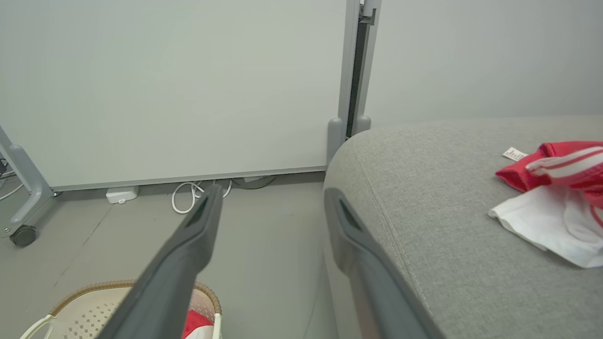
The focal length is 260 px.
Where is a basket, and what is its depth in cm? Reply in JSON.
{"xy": [78, 317], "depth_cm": 43.8}
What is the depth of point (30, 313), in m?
0.560
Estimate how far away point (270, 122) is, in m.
0.718
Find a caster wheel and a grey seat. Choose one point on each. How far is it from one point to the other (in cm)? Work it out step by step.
Caster wheel: pixel (25, 235), depth ≈ 72.1 cm
Grey seat: pixel (519, 307), depth ≈ 17.6 cm
Offset in the image plane ≈ 91.1 cm
Depth offset = 72.1 - 17.6 = 54.5 cm
Total distance = √(offset in the image plane² + depth offset²) = √(91.1² + 54.5²) = 106.2 cm
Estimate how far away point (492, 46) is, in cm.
60.3
